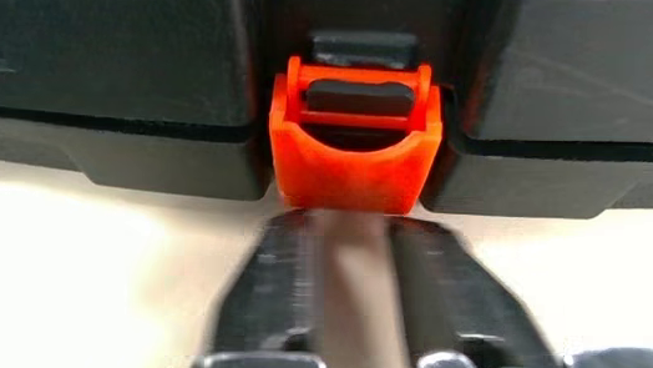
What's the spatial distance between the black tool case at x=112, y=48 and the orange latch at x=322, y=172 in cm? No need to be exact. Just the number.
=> 4
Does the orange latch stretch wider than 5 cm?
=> No.
